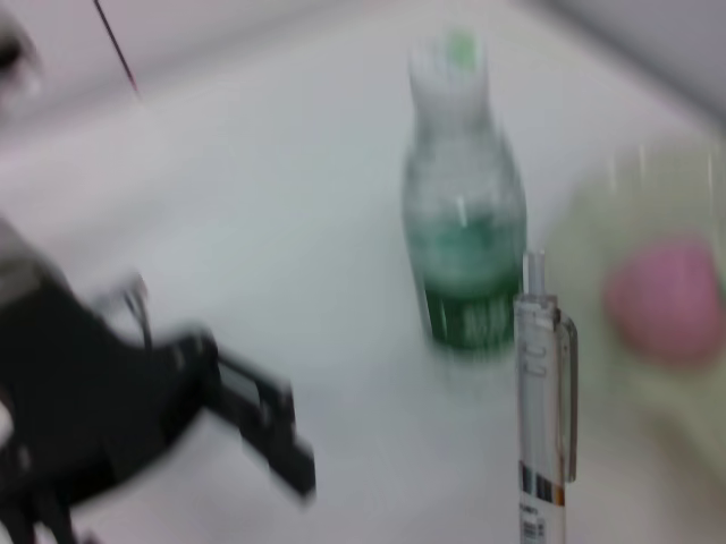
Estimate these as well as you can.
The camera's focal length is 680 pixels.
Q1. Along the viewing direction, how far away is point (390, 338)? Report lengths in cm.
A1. approx. 42.6 cm

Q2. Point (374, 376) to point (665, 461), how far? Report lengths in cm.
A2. approx. 16.0 cm

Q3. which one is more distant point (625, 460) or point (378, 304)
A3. point (378, 304)

